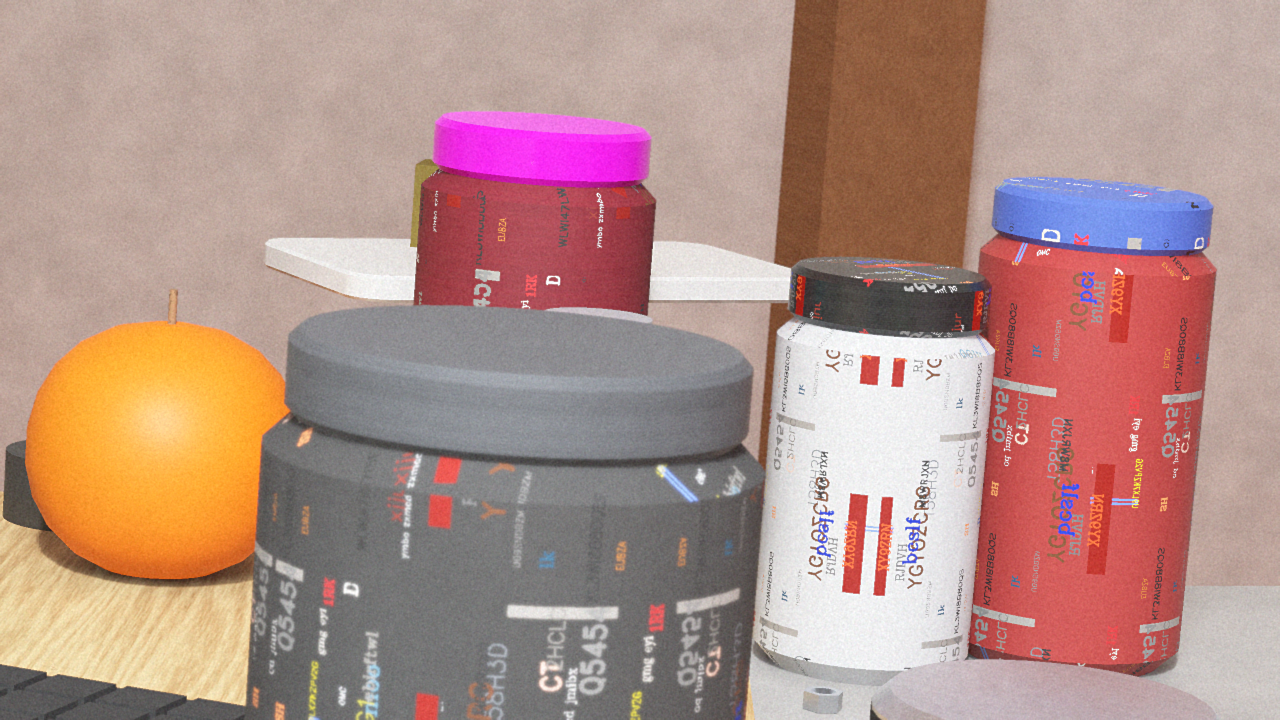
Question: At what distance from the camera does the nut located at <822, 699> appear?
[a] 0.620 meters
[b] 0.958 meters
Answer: b

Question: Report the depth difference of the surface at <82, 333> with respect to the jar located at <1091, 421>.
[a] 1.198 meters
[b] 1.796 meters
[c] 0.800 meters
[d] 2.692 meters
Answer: d

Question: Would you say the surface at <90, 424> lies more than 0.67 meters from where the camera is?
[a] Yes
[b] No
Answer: a

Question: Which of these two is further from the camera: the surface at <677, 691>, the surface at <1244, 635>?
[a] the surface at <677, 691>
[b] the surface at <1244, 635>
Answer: b

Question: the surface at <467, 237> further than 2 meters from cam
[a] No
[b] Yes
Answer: a

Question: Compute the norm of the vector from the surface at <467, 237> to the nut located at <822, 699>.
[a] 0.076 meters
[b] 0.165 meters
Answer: b

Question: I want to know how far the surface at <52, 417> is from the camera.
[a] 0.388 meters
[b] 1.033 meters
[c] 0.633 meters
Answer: b

